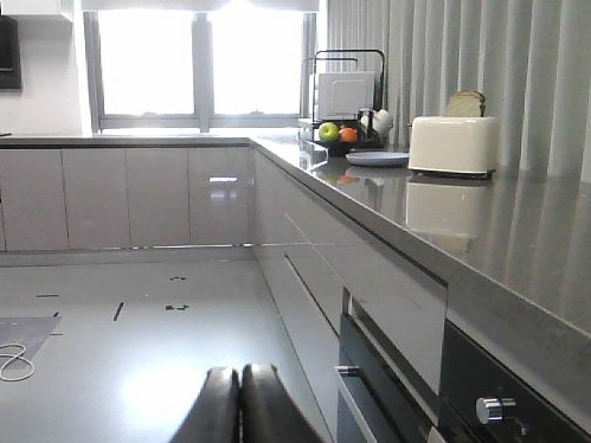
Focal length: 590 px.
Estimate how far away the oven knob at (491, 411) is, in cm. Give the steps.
True span ≈ 4.1 cm
Edge pixels: (476, 411), (512, 411)
Apparent span = 512 - 476 = 36 px
Depth = focal length · true span / apparent span = 590 · 4.1 / 36 = 67.2 cm
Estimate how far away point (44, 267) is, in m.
3.936
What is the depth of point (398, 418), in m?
1.097
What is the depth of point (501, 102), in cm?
187.9
